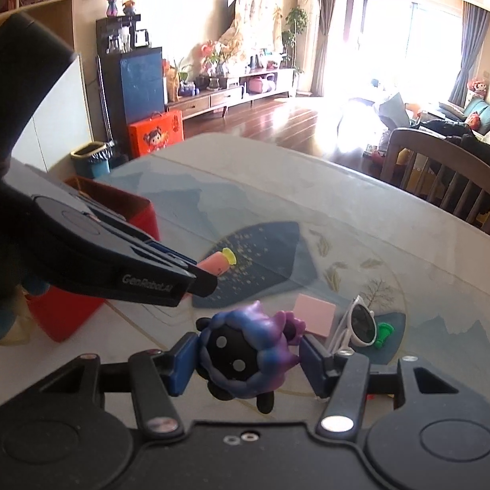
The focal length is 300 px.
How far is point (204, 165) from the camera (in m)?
0.53
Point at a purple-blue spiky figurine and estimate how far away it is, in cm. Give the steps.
Pixel: (247, 357)
Opposite edges: (199, 337), (292, 367)
Apparent span = √((292 − 199)² + (367 − 337)²) = 98 px
Actual span ≈ 4.6 cm
Depth = focal length × actual span / apparent span = 300 × 4.6 / 98 = 14.1 cm
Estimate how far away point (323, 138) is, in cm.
281.3
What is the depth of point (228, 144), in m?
0.61
